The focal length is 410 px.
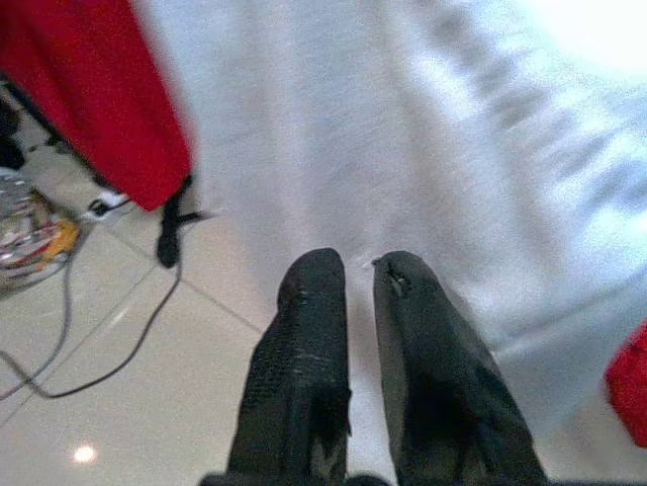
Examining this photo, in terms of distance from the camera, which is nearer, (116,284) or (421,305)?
(421,305)

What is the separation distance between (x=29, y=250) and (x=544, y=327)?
3.457 ft

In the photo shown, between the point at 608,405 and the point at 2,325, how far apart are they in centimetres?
118.9

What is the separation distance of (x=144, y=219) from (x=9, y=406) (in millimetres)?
460

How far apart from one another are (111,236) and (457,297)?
3.346 ft

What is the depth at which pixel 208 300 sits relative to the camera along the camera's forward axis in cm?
83.8

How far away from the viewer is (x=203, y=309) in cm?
83.0

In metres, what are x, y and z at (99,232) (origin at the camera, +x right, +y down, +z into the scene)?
(-0.541, -0.028, 0.975)

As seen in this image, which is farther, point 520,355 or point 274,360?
point 520,355

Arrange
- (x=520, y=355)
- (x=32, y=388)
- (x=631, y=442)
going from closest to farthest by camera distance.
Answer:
(x=520, y=355) → (x=631, y=442) → (x=32, y=388)

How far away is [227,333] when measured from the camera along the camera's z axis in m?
0.798

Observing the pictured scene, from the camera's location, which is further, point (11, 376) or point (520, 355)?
point (11, 376)

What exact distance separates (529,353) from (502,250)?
25 mm

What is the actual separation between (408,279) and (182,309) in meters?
0.831

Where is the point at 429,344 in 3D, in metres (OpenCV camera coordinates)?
(0.017, 0.016, 0.065)

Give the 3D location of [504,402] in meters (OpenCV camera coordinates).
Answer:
(0.028, 0.024, 0.062)

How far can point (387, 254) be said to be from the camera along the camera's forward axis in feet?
0.288

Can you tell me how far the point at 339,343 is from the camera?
64 mm

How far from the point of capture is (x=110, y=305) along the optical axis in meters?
0.871

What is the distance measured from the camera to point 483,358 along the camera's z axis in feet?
0.211

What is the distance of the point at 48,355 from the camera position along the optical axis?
0.841 metres

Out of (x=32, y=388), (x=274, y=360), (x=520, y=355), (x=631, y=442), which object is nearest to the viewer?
(x=274, y=360)

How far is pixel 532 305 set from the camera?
0.089 metres
